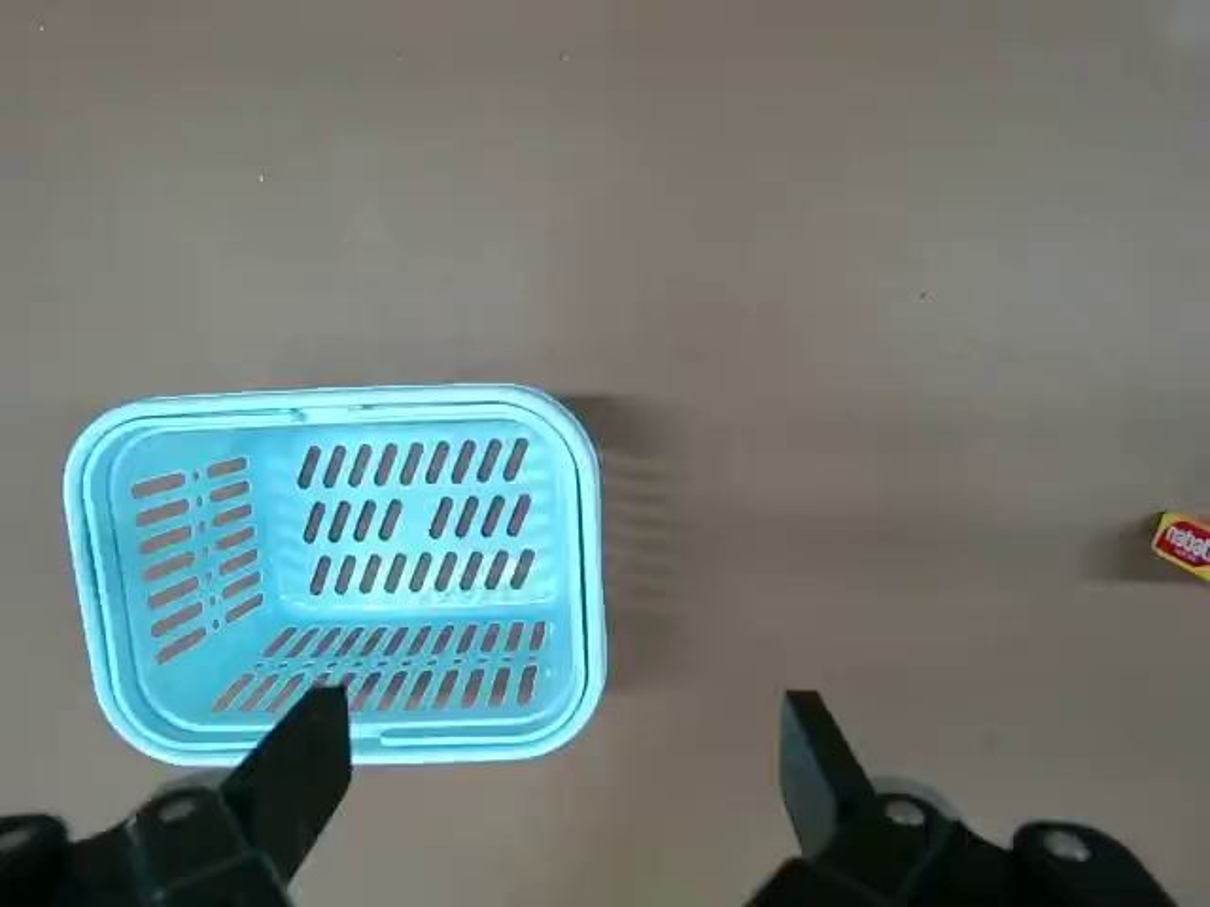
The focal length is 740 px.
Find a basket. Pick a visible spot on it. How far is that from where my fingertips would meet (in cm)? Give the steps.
Where the fingertips would meet: at (569, 702), depth: about 15.6 cm
Basket: at (116, 569), depth: about 45.9 cm
Ahead = object depth - fingertip depth = 45.9 - 15.6 = 30.3 cm
Right of the fingertips: about -30.2 cm
Down from the fingertips: about 1.6 cm
Total distance = sqrt(ahead^2 + right^2 + down^2) = sqrt(30.3^2 + (-30.2)^2 + 1.6^2) = 42.8 cm
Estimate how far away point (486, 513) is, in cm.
61.7
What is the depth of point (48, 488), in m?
0.623
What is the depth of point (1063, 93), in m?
0.559
